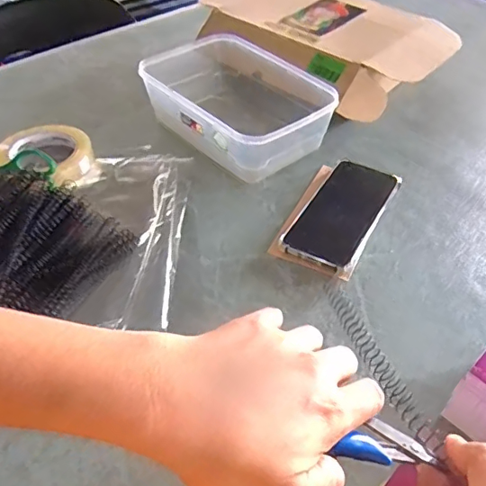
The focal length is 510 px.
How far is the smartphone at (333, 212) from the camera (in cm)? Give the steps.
Edge pixels: (365, 166), (313, 262)
Real size across the line of sight ≈ 12.0 cm
Apparent size = √((365 - 313)² + (262 - 166)²) = 109 px
Distance from the camera = focal length · real size / apparent size = 510 · 12.0 / 109 = 56.1 cm
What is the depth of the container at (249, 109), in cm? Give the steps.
Edge pixels: (145, 59), (317, 148)
Real size across the line of sight ≈ 25.0 cm
Apparent size = √((317 - 145)² + (148 - 59)²) = 194 px
Distance from the camera = focal length · real size / apparent size = 510 · 25.0 / 194 = 65.7 cm
